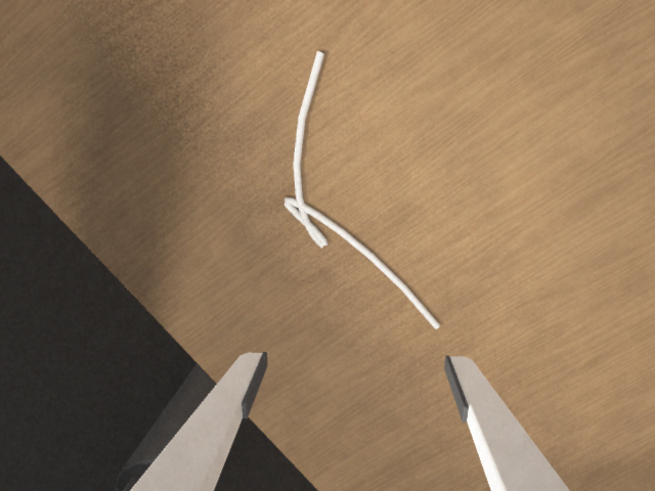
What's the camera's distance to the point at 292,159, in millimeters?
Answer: About 374 millimeters
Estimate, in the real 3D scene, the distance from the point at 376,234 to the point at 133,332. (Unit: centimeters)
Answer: About 56.2 centimeters
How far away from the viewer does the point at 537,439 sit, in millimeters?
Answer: About 438 millimeters
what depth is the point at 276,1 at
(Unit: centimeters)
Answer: About 33.9 centimeters
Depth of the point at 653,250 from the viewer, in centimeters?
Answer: About 36.9 centimeters
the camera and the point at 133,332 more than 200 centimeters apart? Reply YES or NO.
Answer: NO
